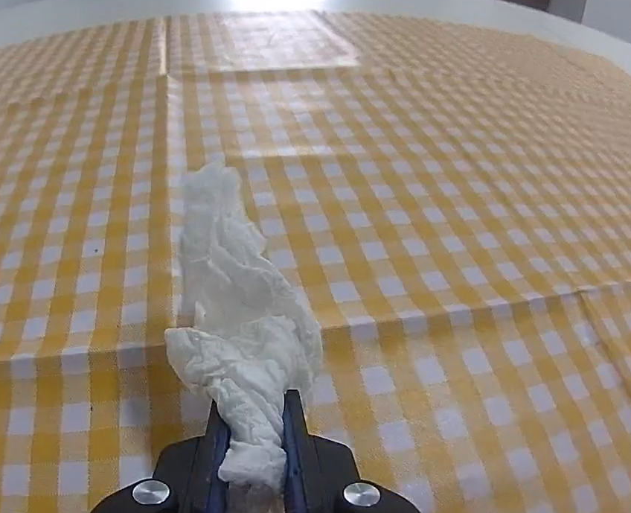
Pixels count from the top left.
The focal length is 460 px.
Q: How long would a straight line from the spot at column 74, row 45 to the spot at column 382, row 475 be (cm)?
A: about 52.9 cm
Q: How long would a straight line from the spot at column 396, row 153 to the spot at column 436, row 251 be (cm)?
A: about 9.2 cm
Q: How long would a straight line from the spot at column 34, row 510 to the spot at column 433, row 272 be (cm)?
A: about 18.6 cm
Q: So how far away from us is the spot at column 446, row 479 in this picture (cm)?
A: about 13.4 cm
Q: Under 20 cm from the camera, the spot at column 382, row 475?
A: yes
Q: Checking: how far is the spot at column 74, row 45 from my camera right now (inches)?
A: about 17.2 in
